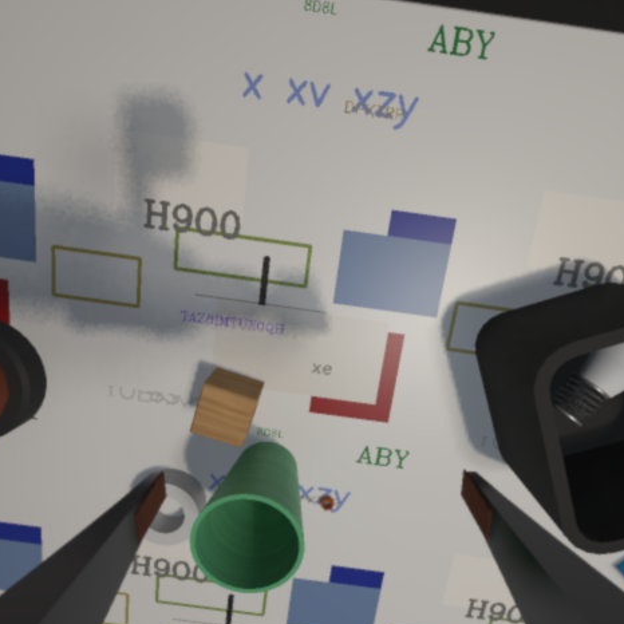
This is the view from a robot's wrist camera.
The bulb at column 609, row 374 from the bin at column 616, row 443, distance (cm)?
It's about 8.3 cm.

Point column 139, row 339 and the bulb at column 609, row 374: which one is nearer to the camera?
The closer one is the bulb at column 609, row 374.

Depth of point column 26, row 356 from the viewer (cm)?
It's 28.3 cm away.

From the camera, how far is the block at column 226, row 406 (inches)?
I'd estimate 10.1 in.

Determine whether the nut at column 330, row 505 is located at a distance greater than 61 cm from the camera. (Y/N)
N

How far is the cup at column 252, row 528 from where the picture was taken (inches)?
10.7 in or so.

